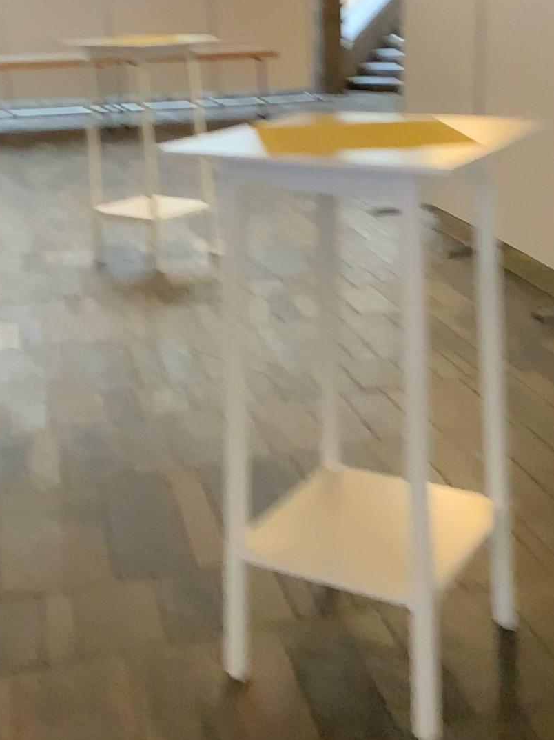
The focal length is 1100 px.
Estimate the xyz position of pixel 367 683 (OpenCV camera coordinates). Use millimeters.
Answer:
(198, 683, 2455)

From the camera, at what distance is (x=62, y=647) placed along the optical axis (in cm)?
263

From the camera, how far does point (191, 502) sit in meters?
3.30

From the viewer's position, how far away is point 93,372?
4.40 metres

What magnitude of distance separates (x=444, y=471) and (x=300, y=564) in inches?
39.2

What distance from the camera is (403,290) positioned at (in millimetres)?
2082

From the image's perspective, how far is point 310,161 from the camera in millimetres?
2046

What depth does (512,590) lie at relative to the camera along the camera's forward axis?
2592 mm

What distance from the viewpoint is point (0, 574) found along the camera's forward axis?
295cm

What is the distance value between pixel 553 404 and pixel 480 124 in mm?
1951

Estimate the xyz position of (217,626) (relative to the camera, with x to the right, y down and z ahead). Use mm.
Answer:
(-142, 613, 2694)

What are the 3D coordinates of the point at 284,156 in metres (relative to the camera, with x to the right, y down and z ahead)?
(0.01, -0.42, 2.13)

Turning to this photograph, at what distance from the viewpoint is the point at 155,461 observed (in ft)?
11.8

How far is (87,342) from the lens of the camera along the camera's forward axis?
475 cm
